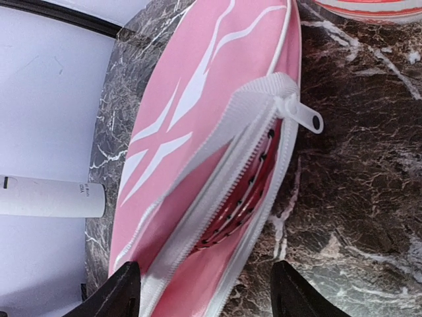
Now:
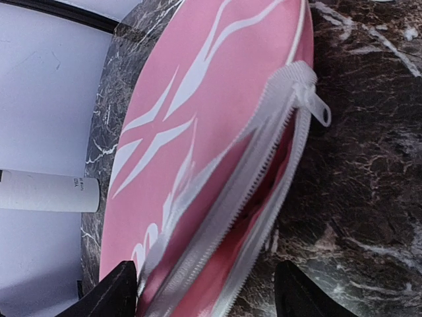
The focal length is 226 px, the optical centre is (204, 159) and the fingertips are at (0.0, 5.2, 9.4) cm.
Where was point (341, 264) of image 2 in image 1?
[344, 270]
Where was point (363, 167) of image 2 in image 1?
[365, 183]
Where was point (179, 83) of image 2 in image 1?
[180, 95]
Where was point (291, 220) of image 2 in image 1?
[299, 231]
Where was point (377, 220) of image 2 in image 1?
[377, 231]
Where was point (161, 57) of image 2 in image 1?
[166, 68]
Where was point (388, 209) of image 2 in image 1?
[387, 221]
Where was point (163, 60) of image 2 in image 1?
[167, 71]
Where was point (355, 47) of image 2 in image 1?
[361, 68]
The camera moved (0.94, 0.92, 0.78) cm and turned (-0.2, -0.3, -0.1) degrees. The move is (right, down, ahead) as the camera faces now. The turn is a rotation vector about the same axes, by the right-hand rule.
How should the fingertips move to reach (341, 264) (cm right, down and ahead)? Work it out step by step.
In image 1: (344, 270)
Lens distortion: too large to triangulate
Estimated depth ≈ 9.6 cm
Right of the camera ≈ 7.3 cm
Down from the camera ≈ 5.6 cm
From the fingertips = (right, down, depth) − fingertips = (7.3, 5.6, 9.6) − (0.0, 5.2, 9.4) = (7.3, 0.4, 0.2) cm
Would the fingertips close on that exact spot? no
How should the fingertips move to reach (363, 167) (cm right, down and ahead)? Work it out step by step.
In image 1: (365, 183)
Lens distortion: too large to triangulate
Estimated depth ≈ 9.6 cm
Right of the camera ≈ 8.1 cm
Down from the camera ≈ 0.4 cm
From the fingertips = (right, down, depth) − fingertips = (8.1, 0.4, 9.6) − (0.0, 5.2, 9.4) = (8.1, -4.8, 0.2) cm
Would the fingertips close on that exact spot? no
